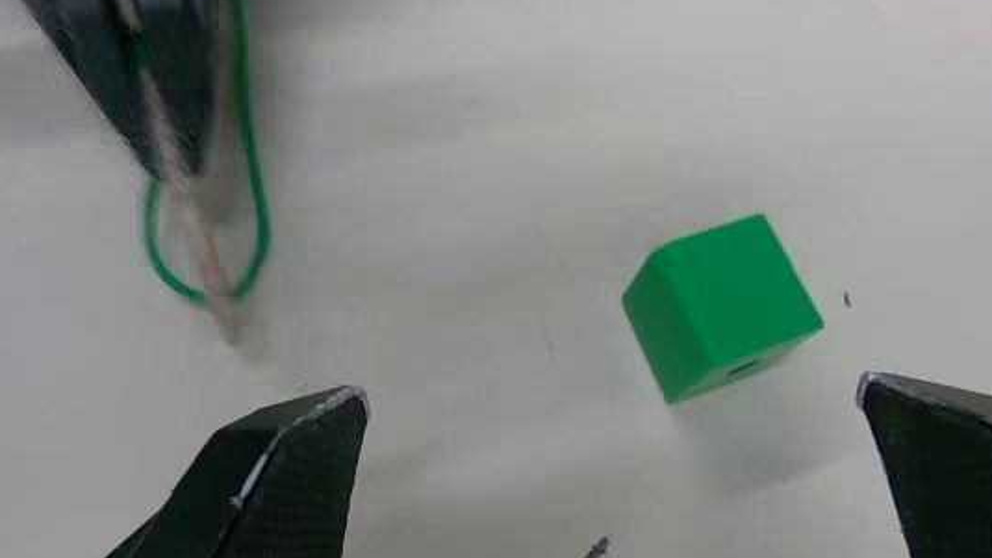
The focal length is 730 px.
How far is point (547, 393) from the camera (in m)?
0.162
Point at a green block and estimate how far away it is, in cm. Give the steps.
Pixel: (716, 304)
Opposite edges: (641, 341), (793, 269)
Size in pixels = √((793 − 641)² + (341 − 269)²) = 168 px
Physical size ≈ 3.6 cm
Distance = focal length × physical size ÷ size in pixels = 730 × 3.6 ÷ 168 = 15.6 cm
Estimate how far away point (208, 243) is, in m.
0.154
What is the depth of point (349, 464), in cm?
9.7
